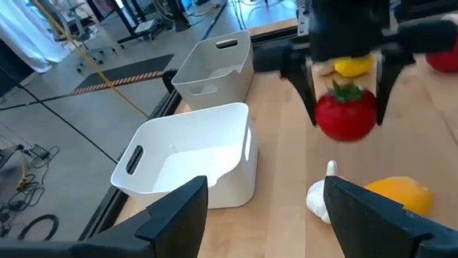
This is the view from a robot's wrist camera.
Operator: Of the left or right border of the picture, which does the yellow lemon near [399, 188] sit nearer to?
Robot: Right
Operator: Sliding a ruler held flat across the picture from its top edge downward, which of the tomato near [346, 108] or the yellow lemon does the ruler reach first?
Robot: The tomato
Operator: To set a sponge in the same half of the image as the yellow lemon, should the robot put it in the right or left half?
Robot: Right
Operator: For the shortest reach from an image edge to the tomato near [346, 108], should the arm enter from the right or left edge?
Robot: Right
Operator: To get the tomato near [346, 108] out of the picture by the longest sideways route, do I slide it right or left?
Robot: Left
